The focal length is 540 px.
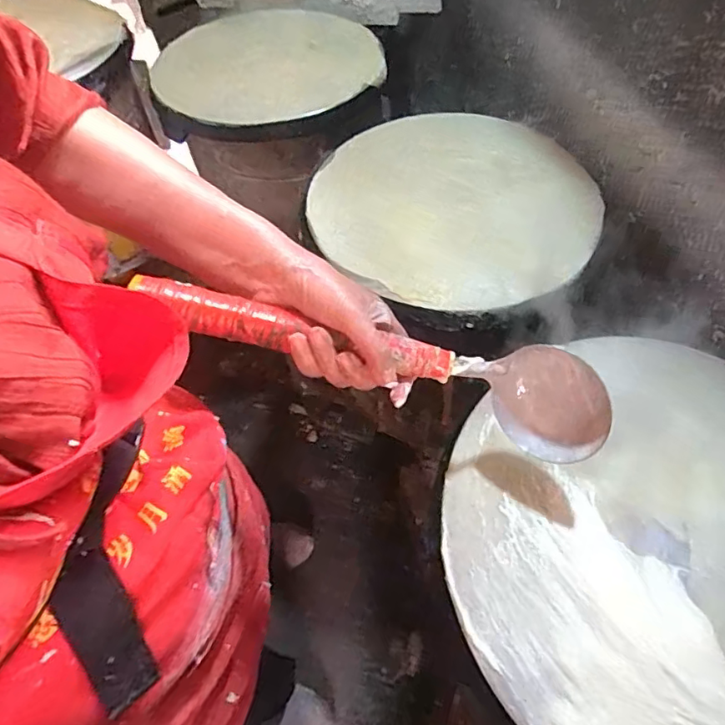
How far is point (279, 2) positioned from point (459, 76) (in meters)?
0.45

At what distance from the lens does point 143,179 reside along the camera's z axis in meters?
0.38

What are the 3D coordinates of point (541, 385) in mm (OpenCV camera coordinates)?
(149, 18, 436)

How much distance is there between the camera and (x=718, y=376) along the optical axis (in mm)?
527

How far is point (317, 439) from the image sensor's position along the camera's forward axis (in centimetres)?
151.0

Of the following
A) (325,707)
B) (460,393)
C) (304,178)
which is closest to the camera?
(460,393)

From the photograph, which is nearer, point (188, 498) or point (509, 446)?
point (188, 498)

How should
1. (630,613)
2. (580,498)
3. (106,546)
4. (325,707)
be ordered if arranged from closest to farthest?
1. (106,546)
2. (630,613)
3. (580,498)
4. (325,707)

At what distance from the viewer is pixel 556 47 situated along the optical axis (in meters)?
0.94

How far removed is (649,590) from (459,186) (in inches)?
19.45

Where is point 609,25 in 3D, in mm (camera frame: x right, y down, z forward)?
(410, -561, 798)

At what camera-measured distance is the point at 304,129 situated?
82.3 cm

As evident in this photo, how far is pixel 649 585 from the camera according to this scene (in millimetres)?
427

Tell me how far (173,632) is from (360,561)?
98.0 cm

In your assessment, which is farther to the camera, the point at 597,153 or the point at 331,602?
the point at 331,602

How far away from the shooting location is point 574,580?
0.43 meters

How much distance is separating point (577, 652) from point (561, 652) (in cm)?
1.2

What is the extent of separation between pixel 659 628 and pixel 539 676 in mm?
100

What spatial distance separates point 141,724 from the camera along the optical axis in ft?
1.34

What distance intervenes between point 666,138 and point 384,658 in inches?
44.71

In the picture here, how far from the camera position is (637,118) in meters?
0.76

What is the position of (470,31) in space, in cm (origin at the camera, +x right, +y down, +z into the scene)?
(24.8, -76.4, 114.4)

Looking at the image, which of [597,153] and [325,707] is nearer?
[597,153]
